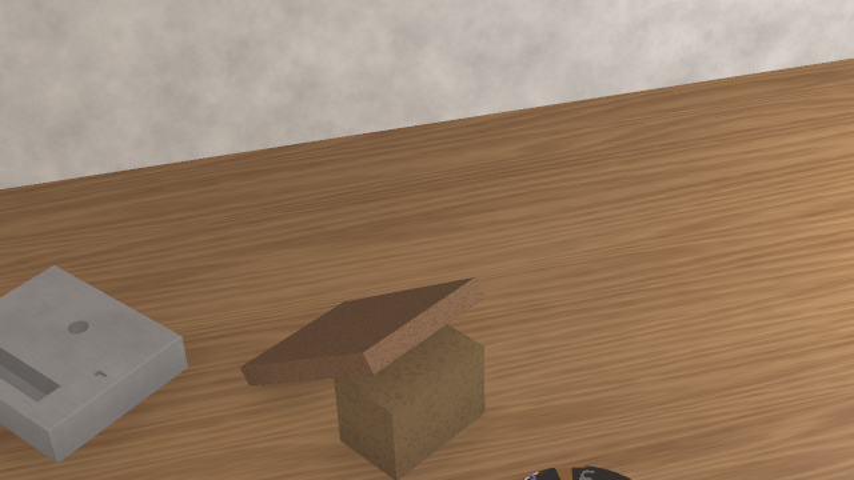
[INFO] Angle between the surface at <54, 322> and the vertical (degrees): 90°
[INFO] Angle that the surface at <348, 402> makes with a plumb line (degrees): 0°
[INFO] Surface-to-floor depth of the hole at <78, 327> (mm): 10 mm
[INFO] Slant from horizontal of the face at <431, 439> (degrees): 90°
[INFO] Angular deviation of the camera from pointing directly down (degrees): 54°
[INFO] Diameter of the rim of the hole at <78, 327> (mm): 18 mm
